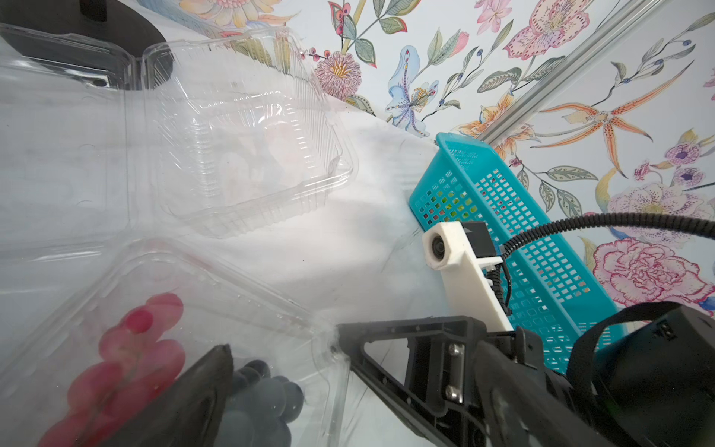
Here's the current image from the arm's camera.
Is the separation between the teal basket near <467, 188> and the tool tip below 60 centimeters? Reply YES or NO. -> YES.
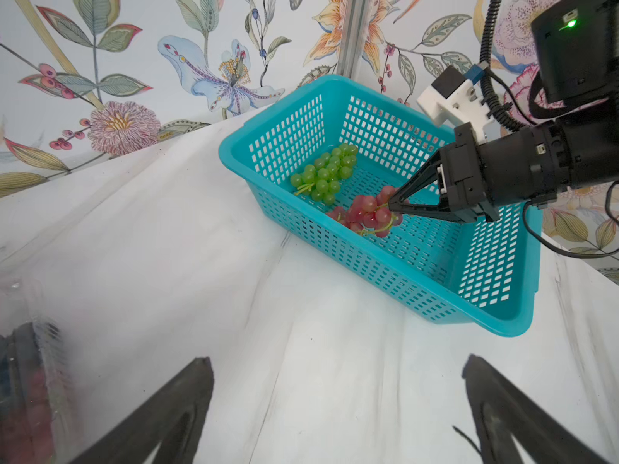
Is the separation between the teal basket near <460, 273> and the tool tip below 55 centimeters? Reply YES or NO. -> YES.
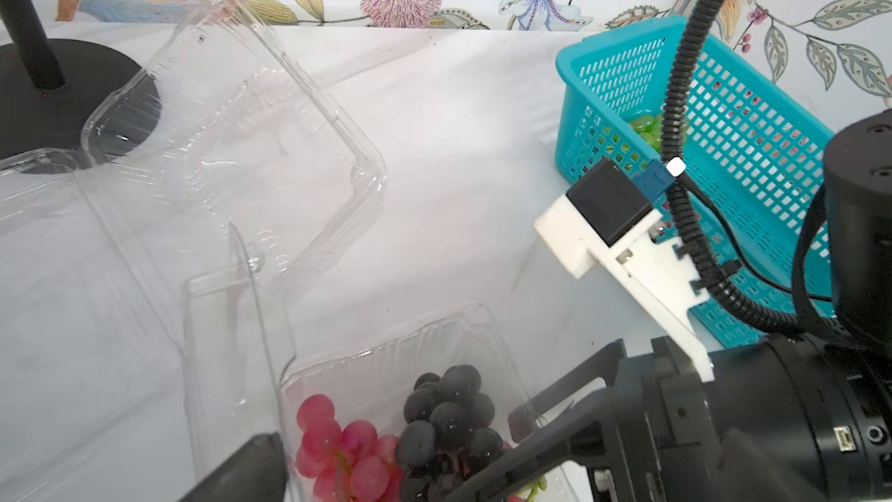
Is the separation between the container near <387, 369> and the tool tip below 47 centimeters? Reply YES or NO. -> YES.
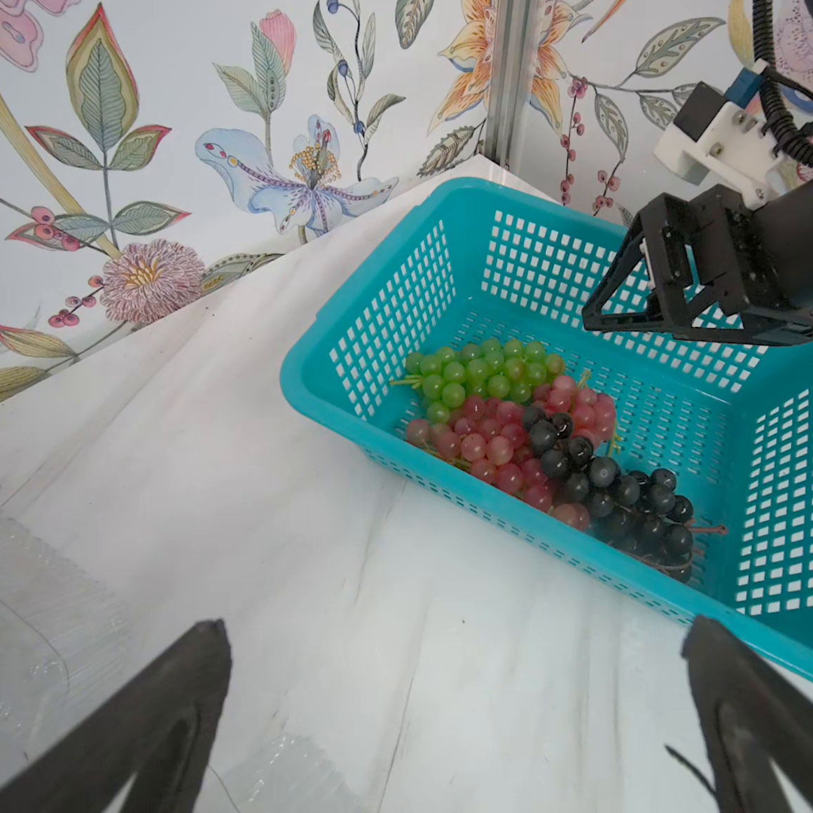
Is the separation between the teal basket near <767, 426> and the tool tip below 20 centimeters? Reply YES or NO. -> NO.
